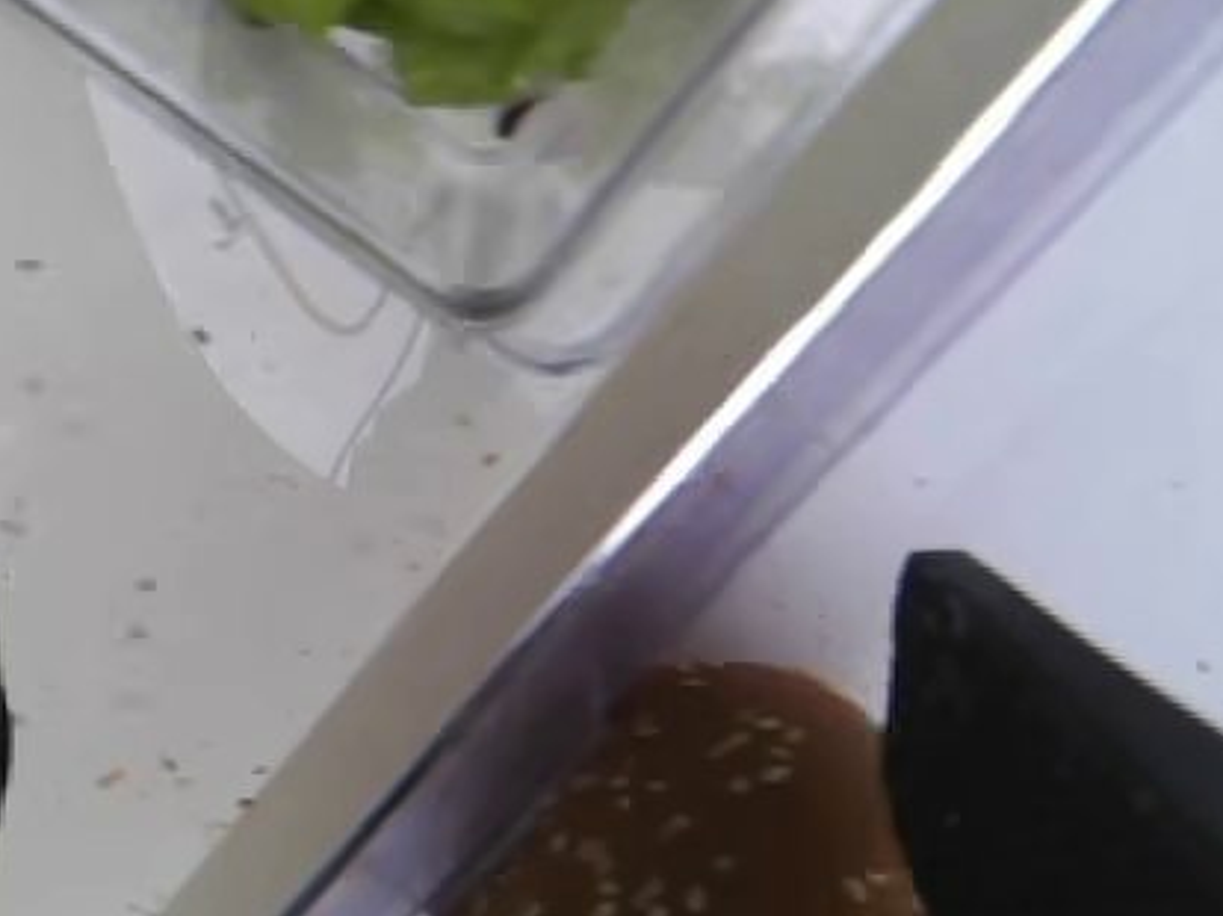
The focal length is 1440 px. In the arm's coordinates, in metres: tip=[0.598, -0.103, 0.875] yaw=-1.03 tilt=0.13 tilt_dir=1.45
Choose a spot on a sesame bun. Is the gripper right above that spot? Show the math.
Sesame bun: pixel (695, 855)
Spot straight below the gripper: (508, 290)
Offset right in the picture ≈ 0.026 m
Offset up in the picture ≈ -0.050 m
Picture right, in the arm's axes = (cos(yaw), sin(yaw)) = (cos(-1.03), sin(-1.03)) = (0.515, -0.857)
Picture up, in the arm's axes = (-sin(yaw), cos(yaw)) = (0.857, 0.515)
Move = offset right × picture right + offset up × picture up = 0.026 × (0.515, -0.857) + (-0.050) × (0.857, 0.515) = (-0.029, -0.048) m
Target = tip + move = (0.598, -0.103) + (-0.029, -0.048) = (0.569, -0.151) m
Distance to move = √((-0.029)² + (-0.048)²) = 0.056 m
Lined up (within 0.02 m)? 0.056 ≥ 0.02, so no
